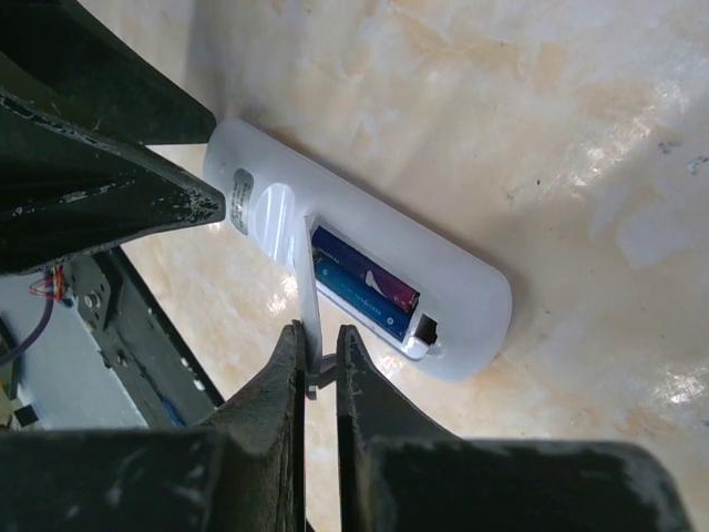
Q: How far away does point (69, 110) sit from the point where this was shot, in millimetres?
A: approximately 136 millimetres
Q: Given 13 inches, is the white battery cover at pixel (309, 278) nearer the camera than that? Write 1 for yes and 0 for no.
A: 1
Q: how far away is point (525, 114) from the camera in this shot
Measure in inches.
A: approximately 5.2 inches
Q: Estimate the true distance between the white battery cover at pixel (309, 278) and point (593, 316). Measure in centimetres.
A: approximately 8.3 centimetres
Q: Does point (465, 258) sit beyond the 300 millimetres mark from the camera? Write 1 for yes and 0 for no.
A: 0
